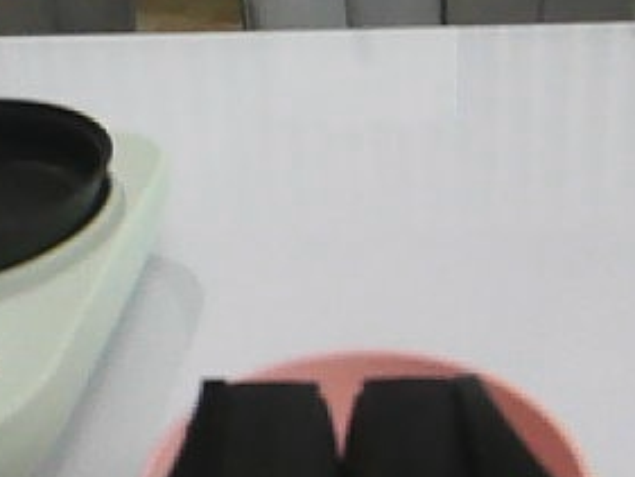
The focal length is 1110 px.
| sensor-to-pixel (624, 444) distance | 440mm |
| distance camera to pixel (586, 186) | 642mm |
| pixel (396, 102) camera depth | 770mm |
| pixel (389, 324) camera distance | 523mm |
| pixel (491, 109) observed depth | 754mm |
